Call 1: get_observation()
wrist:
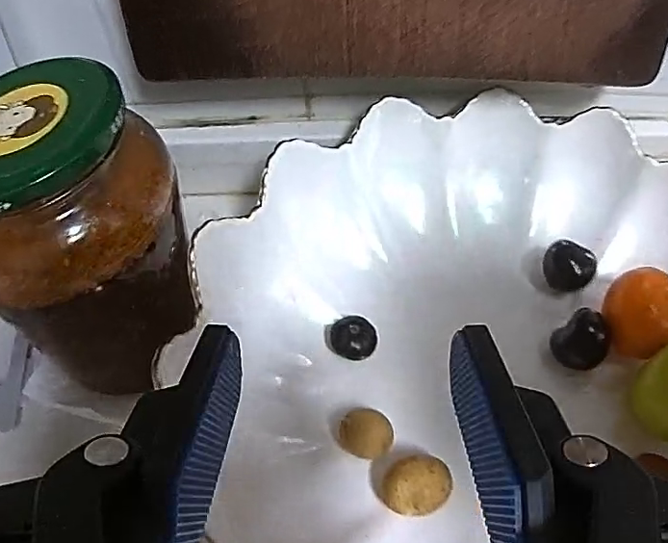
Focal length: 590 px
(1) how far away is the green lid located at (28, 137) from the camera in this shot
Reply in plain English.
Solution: 18.3 centimeters, roughly.
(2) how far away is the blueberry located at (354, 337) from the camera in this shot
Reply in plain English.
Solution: I'd say 27.3 centimeters.
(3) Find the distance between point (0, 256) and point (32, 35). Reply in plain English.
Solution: Around 16.8 centimeters.
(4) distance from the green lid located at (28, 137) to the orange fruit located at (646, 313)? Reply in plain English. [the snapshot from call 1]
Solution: Close to 26.3 centimeters.
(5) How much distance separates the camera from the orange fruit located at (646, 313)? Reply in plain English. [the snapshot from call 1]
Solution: Depth: 24.2 centimeters.
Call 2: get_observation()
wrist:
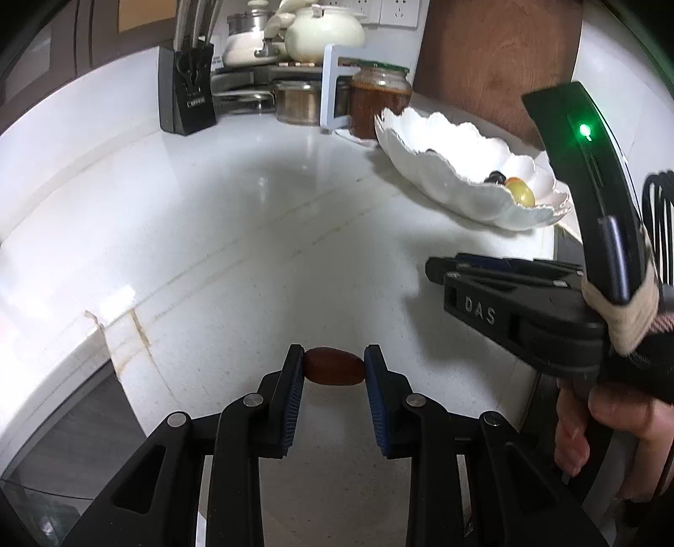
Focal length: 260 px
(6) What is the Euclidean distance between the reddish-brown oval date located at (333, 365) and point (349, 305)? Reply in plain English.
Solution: Somewhere around 6.8 centimeters.
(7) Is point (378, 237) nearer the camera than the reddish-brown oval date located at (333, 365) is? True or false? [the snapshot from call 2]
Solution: False
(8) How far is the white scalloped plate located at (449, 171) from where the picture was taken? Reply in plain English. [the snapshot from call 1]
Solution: 30.9 centimeters, roughly.
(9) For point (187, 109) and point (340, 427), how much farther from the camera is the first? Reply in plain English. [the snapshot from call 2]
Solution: That's about 24.5 centimeters.
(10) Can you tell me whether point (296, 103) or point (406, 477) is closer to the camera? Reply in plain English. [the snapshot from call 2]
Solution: Point (406, 477) is nearer the lens.
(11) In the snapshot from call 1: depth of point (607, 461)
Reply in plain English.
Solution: Depth: 7.5 centimeters.
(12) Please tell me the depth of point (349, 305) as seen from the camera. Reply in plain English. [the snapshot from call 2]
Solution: Point (349, 305) sits about 17.6 centimeters away.
